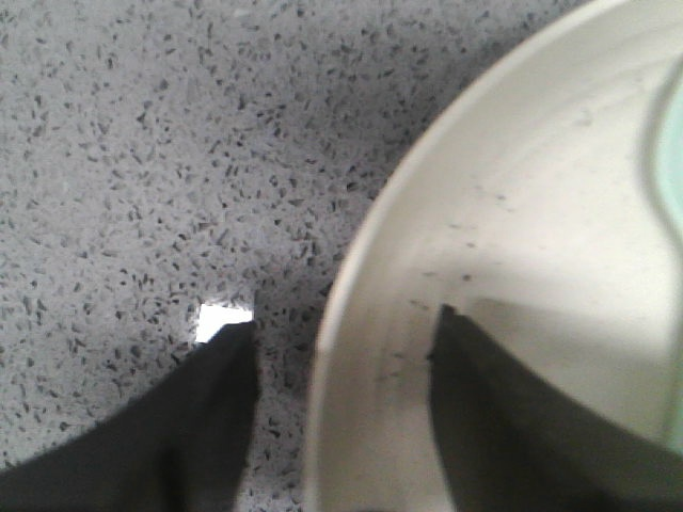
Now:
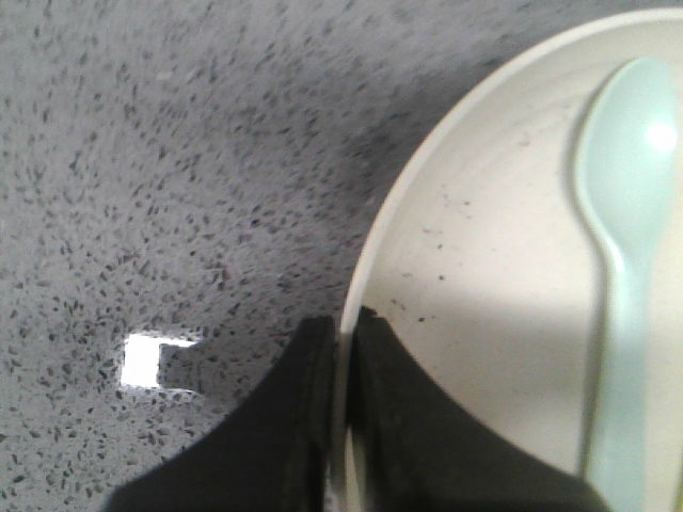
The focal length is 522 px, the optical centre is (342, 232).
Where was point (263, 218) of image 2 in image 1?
[360, 180]
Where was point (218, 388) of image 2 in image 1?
[307, 382]
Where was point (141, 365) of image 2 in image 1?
hidden
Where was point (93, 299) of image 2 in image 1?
[165, 272]
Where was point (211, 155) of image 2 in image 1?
[299, 104]
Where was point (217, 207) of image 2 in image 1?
[305, 167]
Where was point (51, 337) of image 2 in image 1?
[119, 315]
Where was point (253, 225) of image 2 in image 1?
[349, 189]
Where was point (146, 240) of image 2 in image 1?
[225, 205]
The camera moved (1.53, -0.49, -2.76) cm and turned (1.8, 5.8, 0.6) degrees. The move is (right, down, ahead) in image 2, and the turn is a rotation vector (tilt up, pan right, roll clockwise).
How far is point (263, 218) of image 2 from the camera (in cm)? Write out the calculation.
Same point in image 1: (360, 180)
Lens distortion: small
With the camera's turn undone = (360, 180) rotated by (-1.8, -5.8, -0.6) degrees = (307, 197)
Disparity in x = 307 - 263 = 44 px
Pixels from centre = 307 - 342 = -35 px
Depth = (focal length * move right - pixels from centre * move ahead) / disparity = (522 * 1.53 - (-35) * (-2.76)) / 44 = (798.66 - 96.6) / 44 = 702.06 / 44 = 16.0 cm
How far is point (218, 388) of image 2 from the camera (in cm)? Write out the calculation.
Same point in image 1: (307, 382)
Lens distortion: small
With the camera's turn undone = (307, 382) rotated by (-1.8, -5.8, -0.6) degrees = (254, 402)
Disparity in x = 254 - 218 = 36 px
Pixels from centre = 254 - 342 = -88 px
Depth = (focal length * move right - pixels from centre * move ahead) / disparity = (522 * 1.53 - (-88) * (-2.76)) / 36 = (798.66 - 242.88) / 36 = 555.78 / 36 = 15.4 cm
